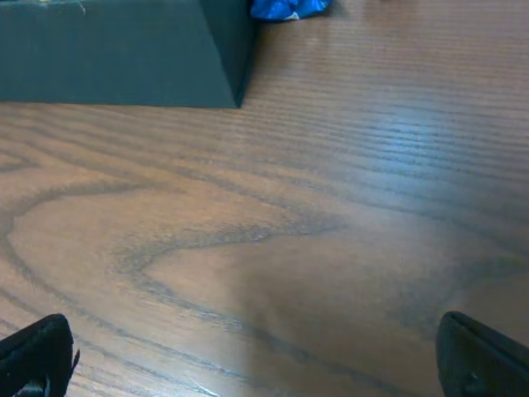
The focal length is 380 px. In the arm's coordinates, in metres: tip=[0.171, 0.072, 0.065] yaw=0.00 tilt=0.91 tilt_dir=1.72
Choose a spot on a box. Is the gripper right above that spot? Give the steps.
Box: pixel (148, 52)
Going straight down, the gripper lands at: (283, 365)
Error right in the picture ≈ -0.059 m
Error up in the picture ≈ 0.148 m
Picture right, in the arm's axes = (cos(yaw), sin(yaw)) = (cos(0.00), sin(0.00)) = (1.000, 0.000)
Picture up, in the arm's axes = (-sin(yaw), cos(yaw)) = (0.000, 1.000)
Move = error right × picture right + error up × picture up = -0.059 × (1.000, 0.000) + 0.148 × (0.000, 1.000) = (-0.059, 0.148) m
Target = tip + move = (0.171, 0.072) + (-0.059, 0.148) = (0.112, 0.220) m
Distance to move = √((-0.059)² + 0.148²) = 0.159 m
Lined up (within 0.02 m)? 0.159 ≥ 0.02, so no
